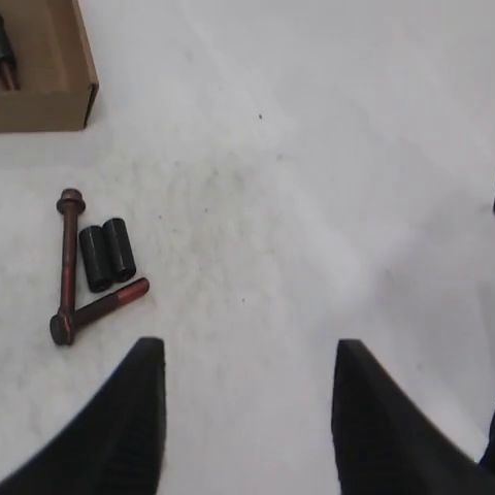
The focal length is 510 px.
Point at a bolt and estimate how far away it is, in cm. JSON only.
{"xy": [65, 325], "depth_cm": 28.3}
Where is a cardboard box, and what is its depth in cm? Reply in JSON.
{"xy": [54, 100], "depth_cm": 31.7}
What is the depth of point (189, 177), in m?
0.37
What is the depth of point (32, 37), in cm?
36.6
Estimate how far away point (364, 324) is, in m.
0.37
